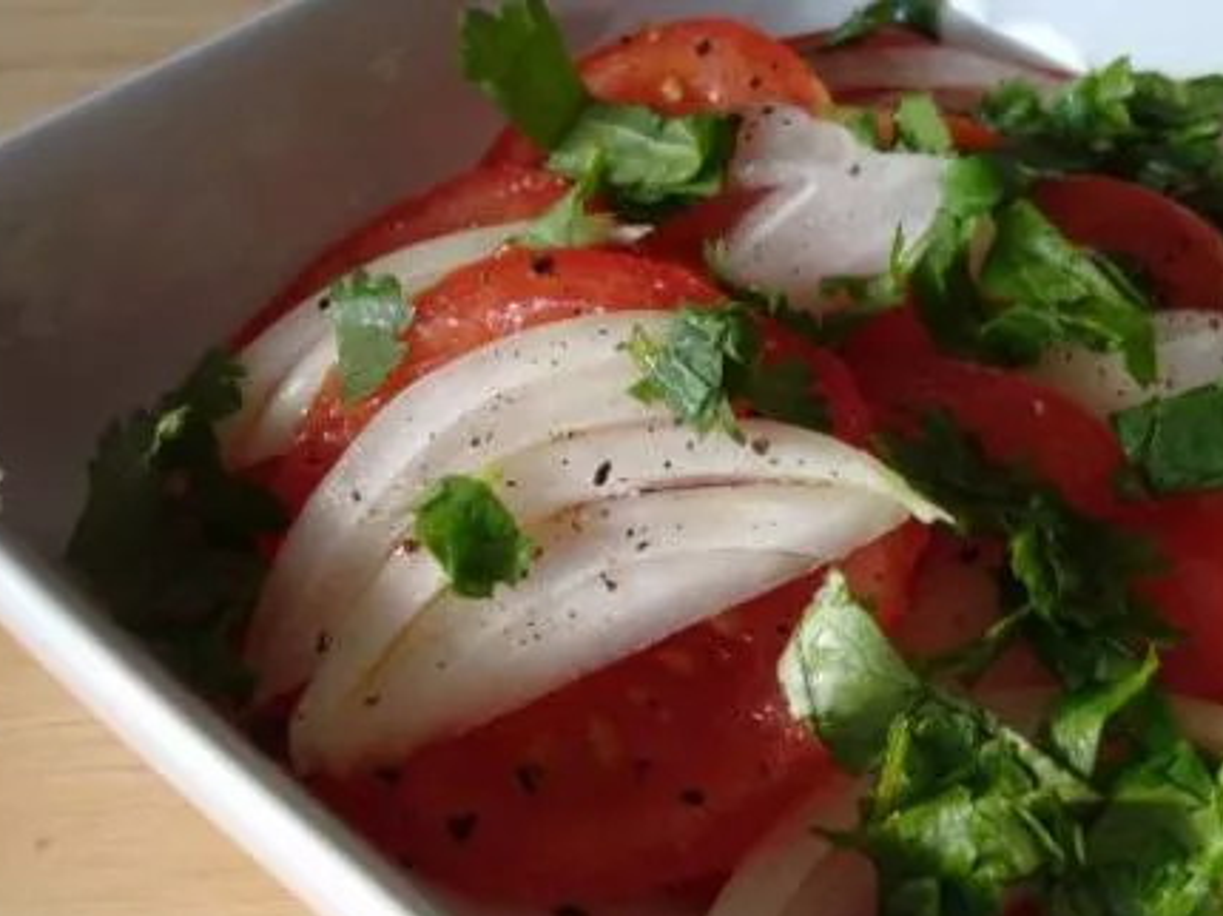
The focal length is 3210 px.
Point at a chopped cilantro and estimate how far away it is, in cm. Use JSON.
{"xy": [177, 533], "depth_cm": 31.2}
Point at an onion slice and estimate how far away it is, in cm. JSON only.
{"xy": [558, 610], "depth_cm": 29.4}
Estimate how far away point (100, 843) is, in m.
0.332
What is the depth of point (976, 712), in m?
0.290
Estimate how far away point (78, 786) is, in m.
0.338
